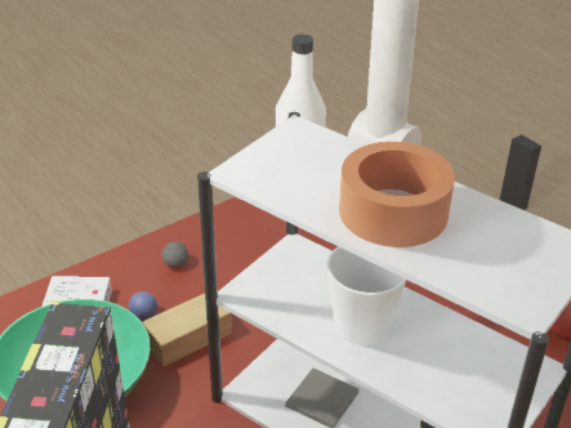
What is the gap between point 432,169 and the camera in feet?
2.77

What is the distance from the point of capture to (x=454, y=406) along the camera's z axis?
2.905ft

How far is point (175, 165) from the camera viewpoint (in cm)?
266.0

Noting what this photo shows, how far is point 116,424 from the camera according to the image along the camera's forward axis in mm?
895

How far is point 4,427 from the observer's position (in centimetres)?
72.7

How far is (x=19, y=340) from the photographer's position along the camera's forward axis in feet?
3.74

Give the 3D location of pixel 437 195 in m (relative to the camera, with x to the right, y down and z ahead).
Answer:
(0.140, -0.017, 0.803)

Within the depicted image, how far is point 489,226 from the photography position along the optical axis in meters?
0.84

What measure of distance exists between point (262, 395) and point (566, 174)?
1807mm

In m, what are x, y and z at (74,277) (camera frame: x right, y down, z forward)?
(-0.300, 0.091, 1.256)

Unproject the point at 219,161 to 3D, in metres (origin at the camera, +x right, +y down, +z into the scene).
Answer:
(-0.200, -0.159, 2.680)

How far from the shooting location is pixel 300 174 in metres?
0.91

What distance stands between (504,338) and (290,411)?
11.54 inches

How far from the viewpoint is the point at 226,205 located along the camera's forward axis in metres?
1.44
